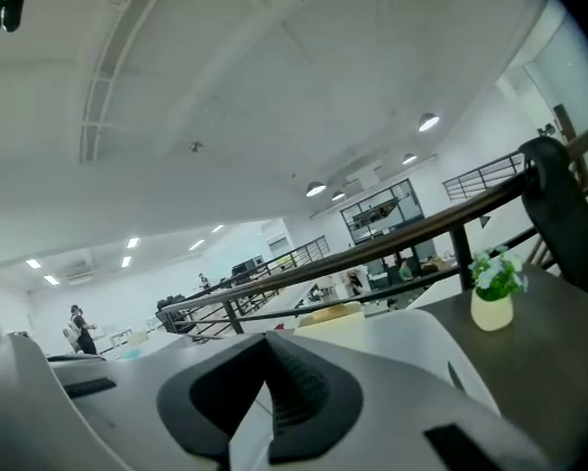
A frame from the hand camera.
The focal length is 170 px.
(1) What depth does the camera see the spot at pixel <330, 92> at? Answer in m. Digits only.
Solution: 2.83
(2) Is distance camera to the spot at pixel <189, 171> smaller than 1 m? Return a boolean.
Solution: false
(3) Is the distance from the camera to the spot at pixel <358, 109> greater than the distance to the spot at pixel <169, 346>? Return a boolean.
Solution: true
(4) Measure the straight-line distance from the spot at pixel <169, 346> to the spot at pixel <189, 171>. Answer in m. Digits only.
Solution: 2.94
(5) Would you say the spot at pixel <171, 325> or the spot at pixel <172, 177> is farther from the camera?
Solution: spot at pixel <172, 177>
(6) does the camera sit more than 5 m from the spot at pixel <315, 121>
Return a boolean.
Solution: false
